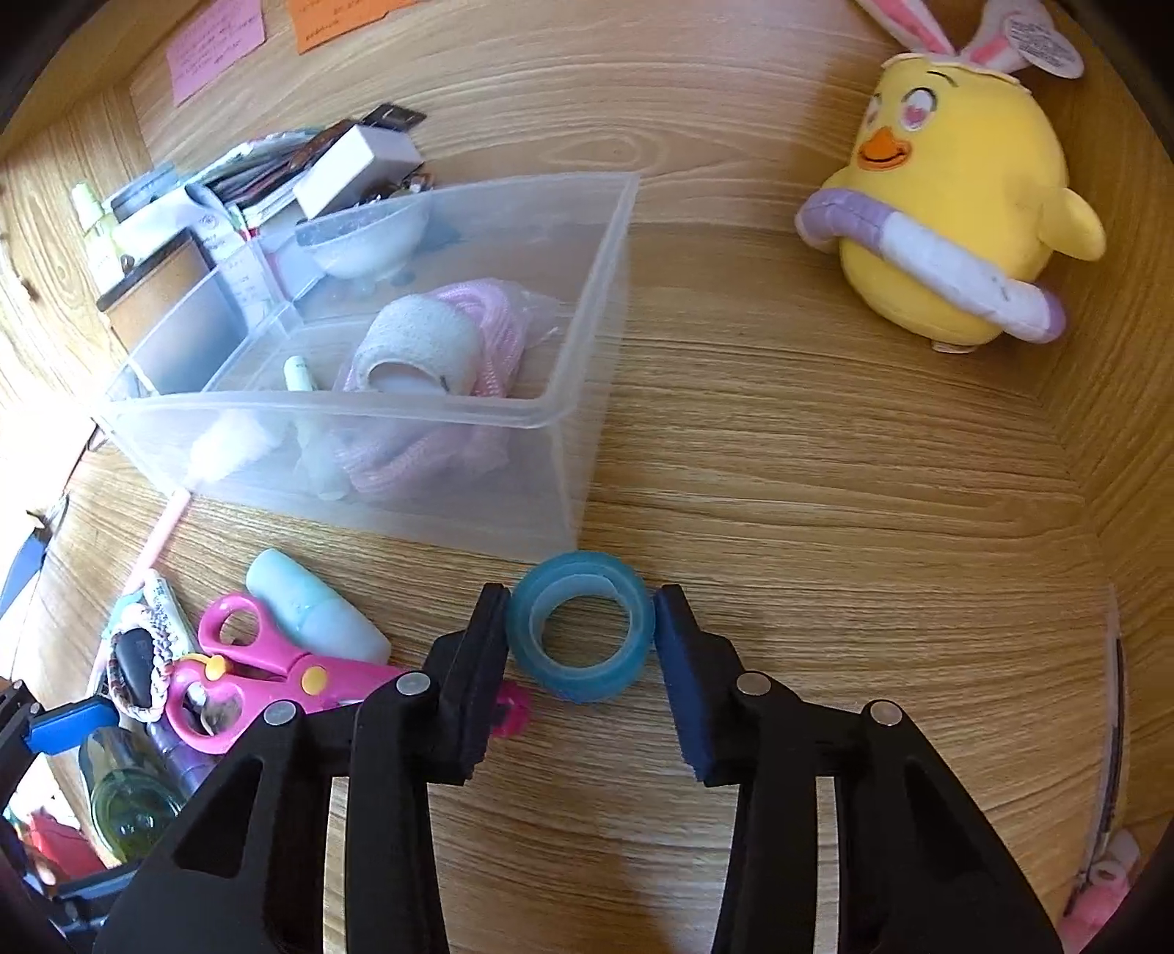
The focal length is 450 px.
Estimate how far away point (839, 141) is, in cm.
20.5
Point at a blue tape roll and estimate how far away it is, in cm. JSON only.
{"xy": [564, 577], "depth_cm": 11.9}
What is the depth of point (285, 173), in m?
0.21
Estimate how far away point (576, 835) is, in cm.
9.3
